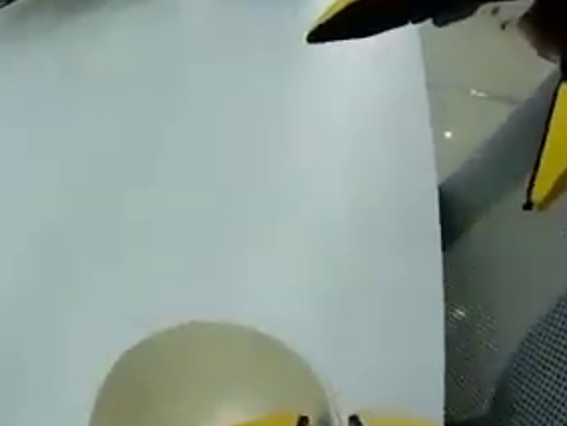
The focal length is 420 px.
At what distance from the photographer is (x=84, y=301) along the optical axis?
0.256 metres

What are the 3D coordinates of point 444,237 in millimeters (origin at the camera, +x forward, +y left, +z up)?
(320, -128, -19)

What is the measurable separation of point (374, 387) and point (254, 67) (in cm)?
35.5

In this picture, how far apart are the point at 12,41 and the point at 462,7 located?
677 mm

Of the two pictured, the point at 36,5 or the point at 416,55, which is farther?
the point at 36,5

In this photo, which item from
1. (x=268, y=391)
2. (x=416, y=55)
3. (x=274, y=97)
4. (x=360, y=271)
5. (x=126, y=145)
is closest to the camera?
(x=268, y=391)

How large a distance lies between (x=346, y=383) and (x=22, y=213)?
0.284 meters

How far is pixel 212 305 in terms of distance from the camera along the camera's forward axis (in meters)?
0.256

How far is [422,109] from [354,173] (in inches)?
4.99

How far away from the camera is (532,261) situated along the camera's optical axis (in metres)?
0.240

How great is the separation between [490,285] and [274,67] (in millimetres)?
320

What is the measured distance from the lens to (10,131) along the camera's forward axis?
383 millimetres

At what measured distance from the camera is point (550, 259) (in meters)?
0.227

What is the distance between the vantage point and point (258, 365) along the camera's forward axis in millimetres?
124

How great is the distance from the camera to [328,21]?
8.26 inches

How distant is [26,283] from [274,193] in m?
0.199

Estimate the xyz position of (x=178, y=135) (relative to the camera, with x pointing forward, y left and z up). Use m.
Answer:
(0.368, 0.095, 0.069)

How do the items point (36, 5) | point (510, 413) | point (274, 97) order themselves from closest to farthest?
1. point (510, 413)
2. point (274, 97)
3. point (36, 5)

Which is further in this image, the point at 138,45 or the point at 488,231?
the point at 138,45

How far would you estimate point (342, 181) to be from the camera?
1.080 feet

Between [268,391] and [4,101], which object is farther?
[4,101]

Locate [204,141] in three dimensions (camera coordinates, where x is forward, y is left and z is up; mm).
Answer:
(362, 69, 62)

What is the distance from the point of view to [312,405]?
0.377 feet
